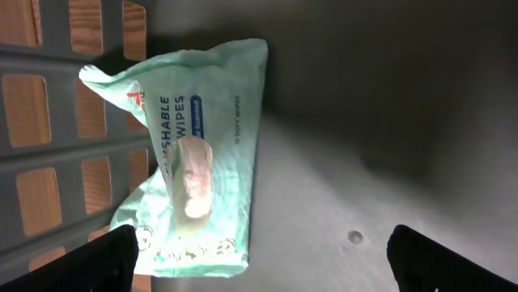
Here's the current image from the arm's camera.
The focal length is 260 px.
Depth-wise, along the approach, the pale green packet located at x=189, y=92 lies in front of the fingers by 0.039 meters.
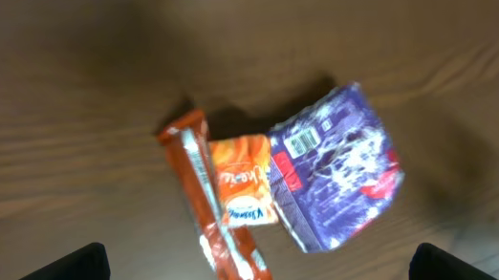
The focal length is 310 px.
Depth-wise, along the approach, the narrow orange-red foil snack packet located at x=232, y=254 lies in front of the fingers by 0.135 meters.
